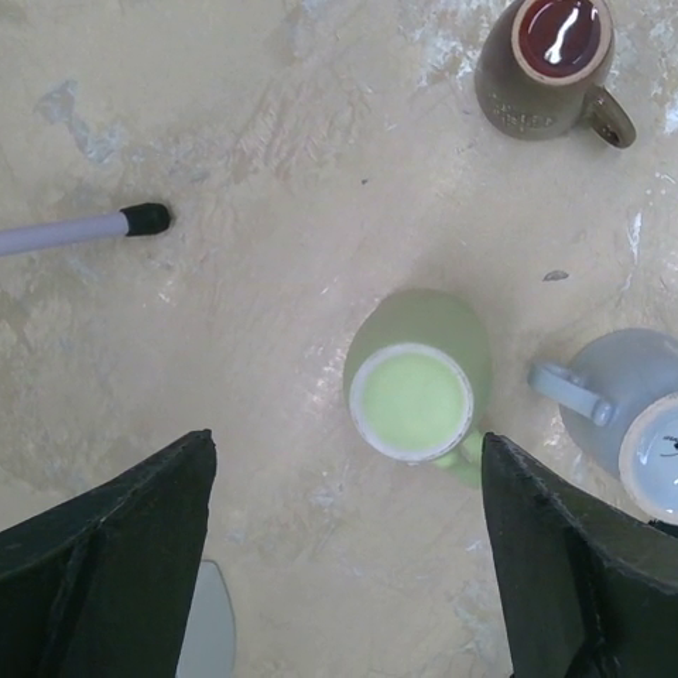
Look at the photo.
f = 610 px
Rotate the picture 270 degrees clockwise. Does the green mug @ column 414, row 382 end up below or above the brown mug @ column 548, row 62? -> below
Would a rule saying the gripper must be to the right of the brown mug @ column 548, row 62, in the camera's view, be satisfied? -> no
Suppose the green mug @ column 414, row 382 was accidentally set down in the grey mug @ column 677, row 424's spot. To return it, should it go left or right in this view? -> left
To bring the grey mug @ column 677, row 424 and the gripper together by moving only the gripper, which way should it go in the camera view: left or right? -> right
